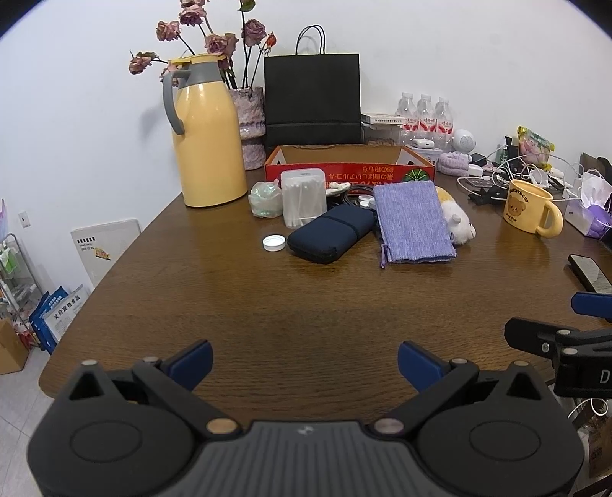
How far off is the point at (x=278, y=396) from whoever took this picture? around 8.0 inches
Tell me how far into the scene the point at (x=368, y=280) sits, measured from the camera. around 12.5 inches
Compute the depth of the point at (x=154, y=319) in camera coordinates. around 10.9 inches
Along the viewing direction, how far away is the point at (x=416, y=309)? around 10.8 inches
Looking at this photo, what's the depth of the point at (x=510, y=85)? around 24.5 inches
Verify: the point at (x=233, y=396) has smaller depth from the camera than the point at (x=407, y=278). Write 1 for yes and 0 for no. 1
